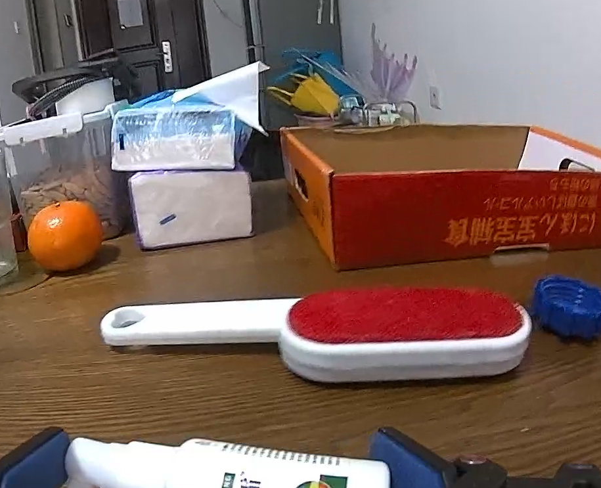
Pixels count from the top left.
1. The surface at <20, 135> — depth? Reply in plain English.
Looking through the camera, the surface at <20, 135> is about 37.7 centimeters away.
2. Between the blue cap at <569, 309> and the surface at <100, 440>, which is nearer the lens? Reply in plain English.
Of the surface at <100, 440> and the blue cap at <569, 309>, the lower depth value goes to the surface at <100, 440>.
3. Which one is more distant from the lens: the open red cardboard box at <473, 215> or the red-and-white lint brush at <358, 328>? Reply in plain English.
Of the open red cardboard box at <473, 215> and the red-and-white lint brush at <358, 328>, the one with the larger depth is the open red cardboard box.
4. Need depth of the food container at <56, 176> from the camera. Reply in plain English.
The food container at <56, 176> lies at roughly 40.6 centimeters from the camera.
